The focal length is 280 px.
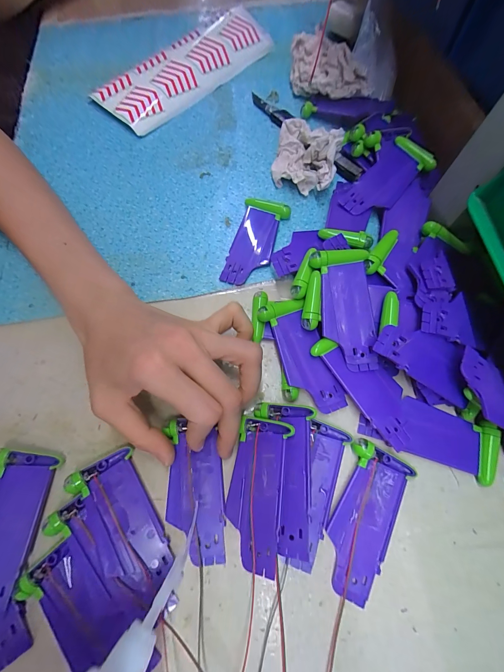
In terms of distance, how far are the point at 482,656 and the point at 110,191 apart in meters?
0.447

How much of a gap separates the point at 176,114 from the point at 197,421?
0.333 m

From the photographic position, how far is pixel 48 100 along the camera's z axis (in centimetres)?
32.0

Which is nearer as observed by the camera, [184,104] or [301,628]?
[301,628]

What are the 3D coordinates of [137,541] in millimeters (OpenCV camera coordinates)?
(-73, 131, 177)

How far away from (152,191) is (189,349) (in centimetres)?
19.7

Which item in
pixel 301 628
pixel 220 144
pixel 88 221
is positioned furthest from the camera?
pixel 220 144

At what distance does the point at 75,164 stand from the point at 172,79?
0.477 ft

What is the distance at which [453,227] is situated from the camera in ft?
0.774

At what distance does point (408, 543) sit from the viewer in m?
0.181

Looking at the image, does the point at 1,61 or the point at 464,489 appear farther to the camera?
the point at 1,61

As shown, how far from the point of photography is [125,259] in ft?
0.835

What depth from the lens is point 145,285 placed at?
244mm

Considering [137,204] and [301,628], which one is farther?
[137,204]

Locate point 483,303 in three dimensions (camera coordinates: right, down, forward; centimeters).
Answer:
(17.5, -2.4, 21.1)

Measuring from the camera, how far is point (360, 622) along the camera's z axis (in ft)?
0.548

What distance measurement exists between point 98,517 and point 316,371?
0.576ft

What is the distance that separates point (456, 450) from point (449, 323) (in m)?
0.088

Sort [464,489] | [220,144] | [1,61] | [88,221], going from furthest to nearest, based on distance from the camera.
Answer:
1. [1,61]
2. [220,144]
3. [88,221]
4. [464,489]

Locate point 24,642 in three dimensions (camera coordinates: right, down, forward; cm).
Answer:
(-13.4, 18.0, 16.2)

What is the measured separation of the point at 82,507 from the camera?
7.15 inches

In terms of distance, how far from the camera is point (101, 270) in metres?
0.214

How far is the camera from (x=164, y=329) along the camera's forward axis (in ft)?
0.566
